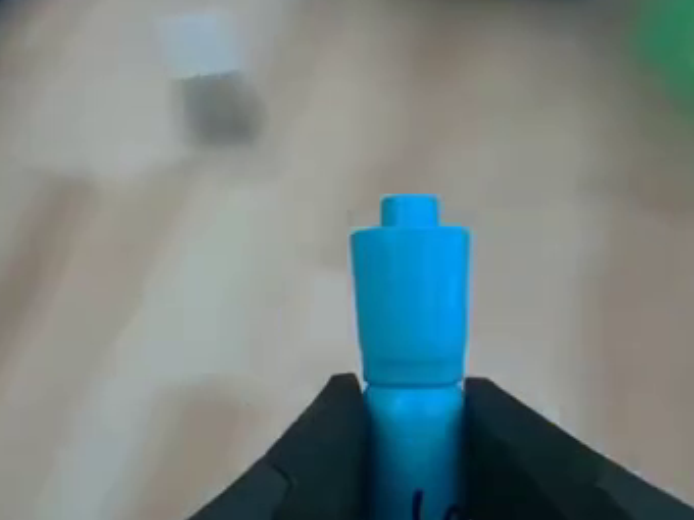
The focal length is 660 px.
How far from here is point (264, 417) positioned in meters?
0.26

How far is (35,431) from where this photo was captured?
0.755 ft

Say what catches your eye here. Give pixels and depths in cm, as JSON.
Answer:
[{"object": "light blue marker", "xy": [411, 304], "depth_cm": 9.4}]

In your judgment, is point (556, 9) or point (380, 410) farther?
point (556, 9)

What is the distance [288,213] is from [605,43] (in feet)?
0.90

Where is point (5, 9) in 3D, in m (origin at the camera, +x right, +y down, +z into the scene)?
(-0.167, -0.122, 0.325)

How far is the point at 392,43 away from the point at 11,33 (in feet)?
0.66

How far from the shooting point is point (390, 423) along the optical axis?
0.09 m

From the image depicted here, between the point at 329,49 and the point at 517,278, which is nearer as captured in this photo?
the point at 517,278

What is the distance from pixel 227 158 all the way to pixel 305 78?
0.236ft

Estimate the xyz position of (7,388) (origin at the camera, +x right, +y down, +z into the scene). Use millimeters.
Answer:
(-122, 46, 235)

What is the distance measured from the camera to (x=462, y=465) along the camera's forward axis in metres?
0.09

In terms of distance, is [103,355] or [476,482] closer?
[476,482]

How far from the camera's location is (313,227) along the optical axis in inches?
12.14

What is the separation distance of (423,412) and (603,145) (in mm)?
347

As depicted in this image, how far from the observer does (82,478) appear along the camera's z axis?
0.23 m

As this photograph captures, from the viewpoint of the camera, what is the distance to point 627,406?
303mm

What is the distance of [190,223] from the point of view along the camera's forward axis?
11.47 inches
